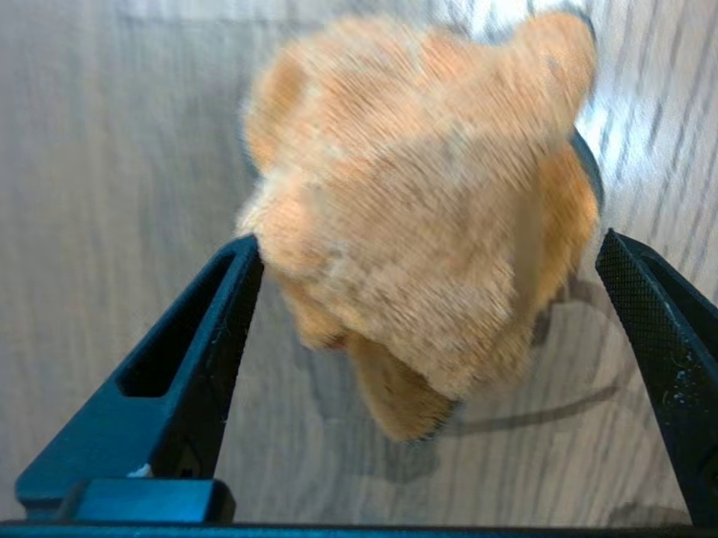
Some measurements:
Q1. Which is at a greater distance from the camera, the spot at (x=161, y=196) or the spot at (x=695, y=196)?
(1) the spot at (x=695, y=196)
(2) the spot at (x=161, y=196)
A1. 2

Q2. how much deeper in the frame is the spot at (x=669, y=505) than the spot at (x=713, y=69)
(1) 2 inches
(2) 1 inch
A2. 1

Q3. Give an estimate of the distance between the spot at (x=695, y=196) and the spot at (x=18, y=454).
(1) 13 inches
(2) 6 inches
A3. 1

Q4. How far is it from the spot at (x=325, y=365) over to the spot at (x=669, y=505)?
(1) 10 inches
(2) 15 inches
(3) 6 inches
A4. 3

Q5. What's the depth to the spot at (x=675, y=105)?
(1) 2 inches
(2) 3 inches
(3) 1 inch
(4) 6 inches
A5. 4

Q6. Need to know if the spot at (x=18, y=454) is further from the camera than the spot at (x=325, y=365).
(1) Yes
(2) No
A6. 1

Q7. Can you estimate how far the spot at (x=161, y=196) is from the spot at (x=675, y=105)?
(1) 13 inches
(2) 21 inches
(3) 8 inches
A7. 3

